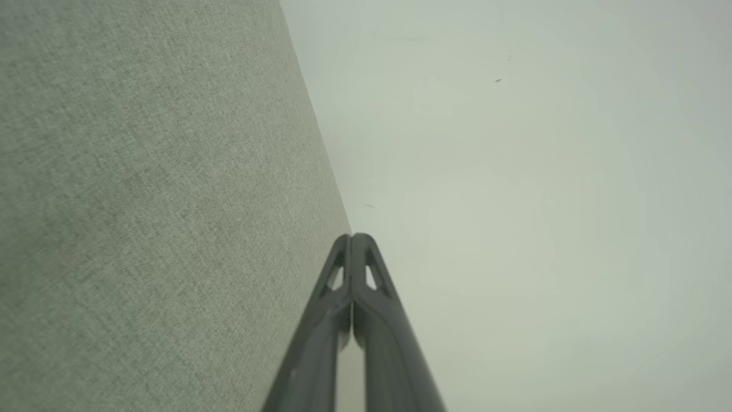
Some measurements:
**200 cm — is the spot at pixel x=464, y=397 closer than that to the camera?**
Yes.

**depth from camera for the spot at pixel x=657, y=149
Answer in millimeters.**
527 mm.

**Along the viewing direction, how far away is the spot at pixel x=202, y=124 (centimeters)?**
21.6 cm.

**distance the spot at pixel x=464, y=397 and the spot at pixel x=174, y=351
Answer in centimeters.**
79.8 cm.

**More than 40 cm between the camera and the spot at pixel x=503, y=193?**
Yes.

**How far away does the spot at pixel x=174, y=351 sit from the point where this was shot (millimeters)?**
161 mm.

